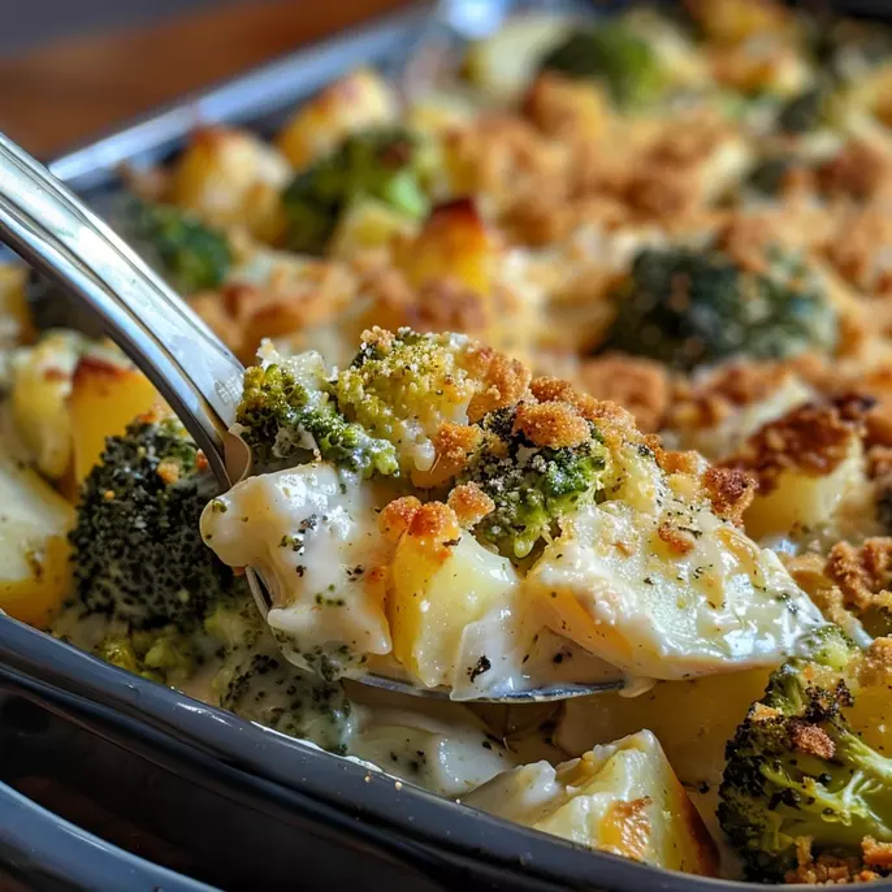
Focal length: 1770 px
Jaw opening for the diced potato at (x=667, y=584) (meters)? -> Around 0.026 m across.
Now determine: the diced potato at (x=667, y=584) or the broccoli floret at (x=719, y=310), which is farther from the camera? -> The broccoli floret, by depth.
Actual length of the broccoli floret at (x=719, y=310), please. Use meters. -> close to 0.040 m
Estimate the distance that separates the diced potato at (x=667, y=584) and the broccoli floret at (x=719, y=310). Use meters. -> I get 0.122 m.
